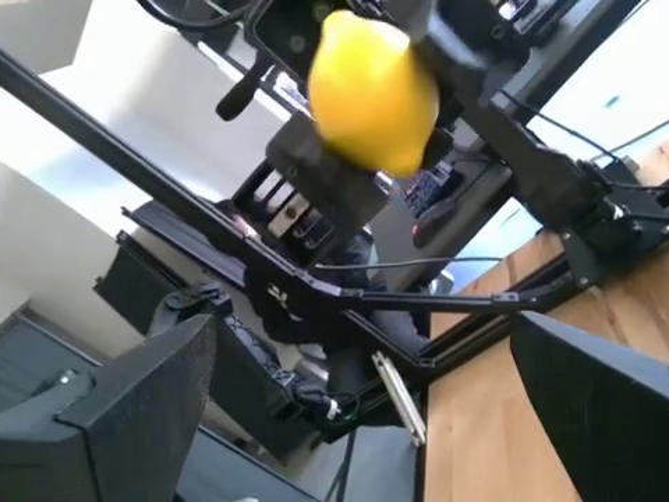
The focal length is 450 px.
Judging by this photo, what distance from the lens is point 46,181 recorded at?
2754mm

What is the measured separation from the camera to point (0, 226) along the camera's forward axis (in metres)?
2.880

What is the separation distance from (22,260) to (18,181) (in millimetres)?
566

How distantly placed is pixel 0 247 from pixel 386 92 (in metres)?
3.596

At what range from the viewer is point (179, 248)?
2.665m

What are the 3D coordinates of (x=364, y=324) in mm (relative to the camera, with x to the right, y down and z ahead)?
(47, 115, 715)

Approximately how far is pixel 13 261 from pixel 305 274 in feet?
10.214

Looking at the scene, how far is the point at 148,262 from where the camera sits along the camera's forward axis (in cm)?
276.5

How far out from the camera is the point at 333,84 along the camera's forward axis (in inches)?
5.73

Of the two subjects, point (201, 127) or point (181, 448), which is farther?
point (201, 127)

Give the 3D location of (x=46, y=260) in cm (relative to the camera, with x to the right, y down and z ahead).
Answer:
(-190.8, 6.0, 294.7)

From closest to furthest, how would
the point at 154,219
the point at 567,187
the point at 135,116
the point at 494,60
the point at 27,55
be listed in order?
the point at 494,60 → the point at 567,187 → the point at 154,219 → the point at 27,55 → the point at 135,116

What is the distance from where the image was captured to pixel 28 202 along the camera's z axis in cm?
277.6

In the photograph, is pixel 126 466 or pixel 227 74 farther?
pixel 227 74

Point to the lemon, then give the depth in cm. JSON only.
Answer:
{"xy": [375, 88], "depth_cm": 13.9}

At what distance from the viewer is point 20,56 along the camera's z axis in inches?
117.32

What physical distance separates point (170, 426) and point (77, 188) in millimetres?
3241

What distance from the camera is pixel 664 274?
51.2 cm
